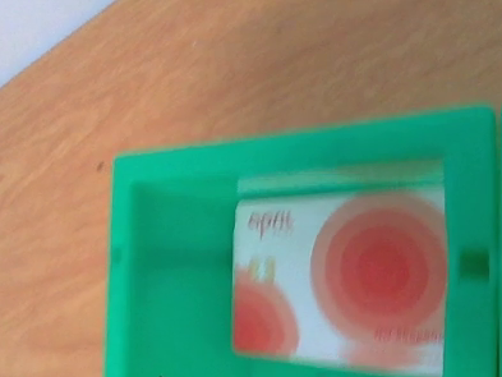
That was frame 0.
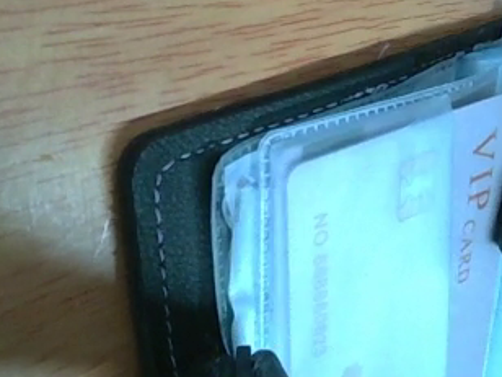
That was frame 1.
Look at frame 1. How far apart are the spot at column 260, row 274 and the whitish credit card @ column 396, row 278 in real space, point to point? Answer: The whitish credit card @ column 396, row 278 lies at a distance from the spot at column 260, row 274 of about 1.4 inches.
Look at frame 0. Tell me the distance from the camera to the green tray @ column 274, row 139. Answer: From where the picture was taken, the green tray @ column 274, row 139 is about 5.4 inches away.
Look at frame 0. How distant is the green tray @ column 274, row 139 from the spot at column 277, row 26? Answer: A string stretched from the spot at column 277, row 26 to the green tray @ column 274, row 139 would measure 4.6 inches.
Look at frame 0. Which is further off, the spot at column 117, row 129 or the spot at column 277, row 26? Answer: Seen from the camera, of the spot at column 117, row 129 and the spot at column 277, row 26 the further one is the spot at column 117, row 129.
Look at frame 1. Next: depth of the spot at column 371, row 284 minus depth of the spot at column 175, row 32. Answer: The depth gap between the spot at column 175, row 32 and the farther spot at column 371, row 284 is 1.3 inches.
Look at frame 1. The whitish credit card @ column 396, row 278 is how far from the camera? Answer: The distance between the lens and the whitish credit card @ column 396, row 278 is 4.6 inches.
